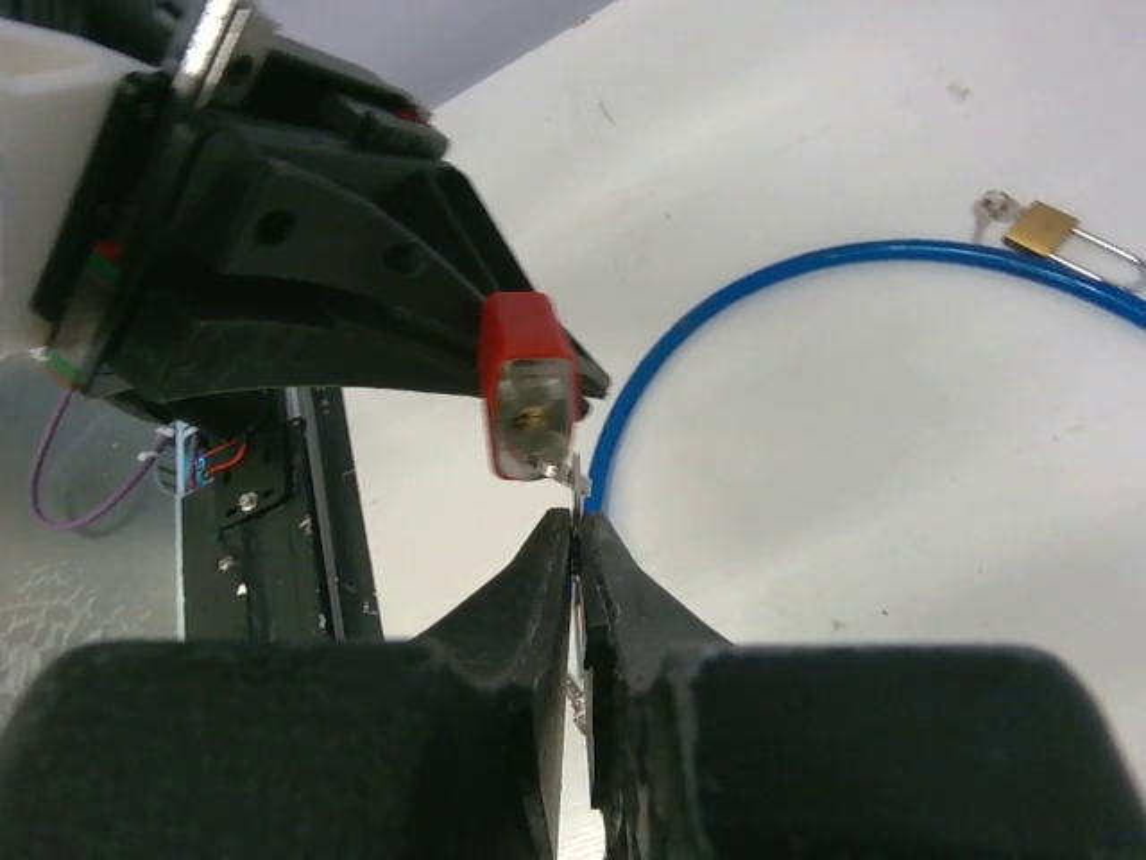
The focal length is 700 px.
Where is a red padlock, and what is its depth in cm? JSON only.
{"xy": [527, 359], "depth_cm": 14.5}
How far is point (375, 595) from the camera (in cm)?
48.2
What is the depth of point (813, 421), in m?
0.411
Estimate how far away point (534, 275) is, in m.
0.536
